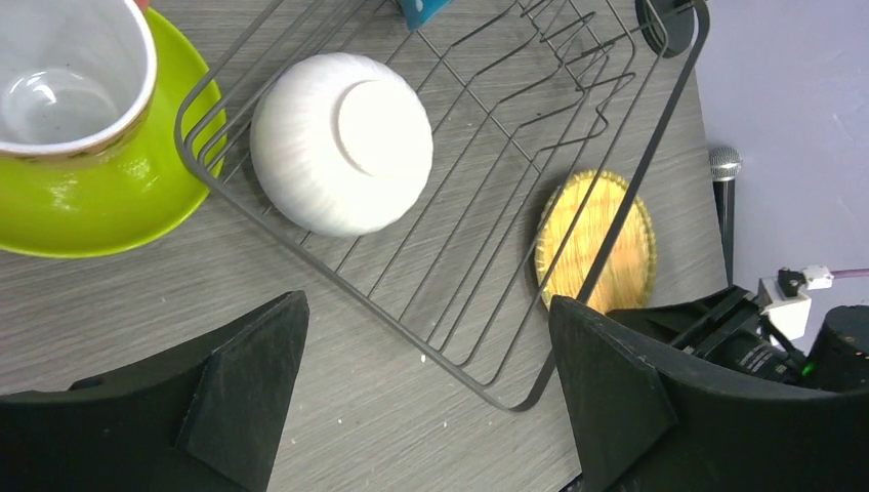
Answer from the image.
- If the round woven bamboo plate at <623, 289> were slid sideways to the nearer side edge of the photo, which edge would it reach, right or left?
= right
- Stitching this image onto the left end of a panorama, would the round woven bamboo plate at <623, 289> sit nearer the stitch line than the far edge?
= yes
